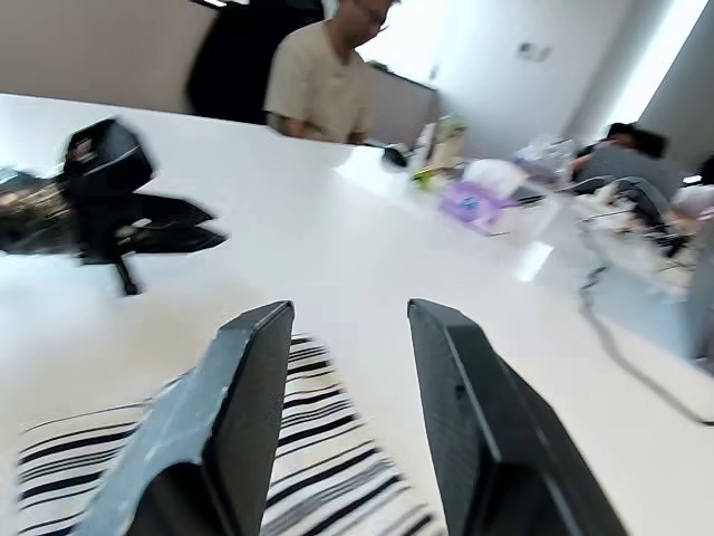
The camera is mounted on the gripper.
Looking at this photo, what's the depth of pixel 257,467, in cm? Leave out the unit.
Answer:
7
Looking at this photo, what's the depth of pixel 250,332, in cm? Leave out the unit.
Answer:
7
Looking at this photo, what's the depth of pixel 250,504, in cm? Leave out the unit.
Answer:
7
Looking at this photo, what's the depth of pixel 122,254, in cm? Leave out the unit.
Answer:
26
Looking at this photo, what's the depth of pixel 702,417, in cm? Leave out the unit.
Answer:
37
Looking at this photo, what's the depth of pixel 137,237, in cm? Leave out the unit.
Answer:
26
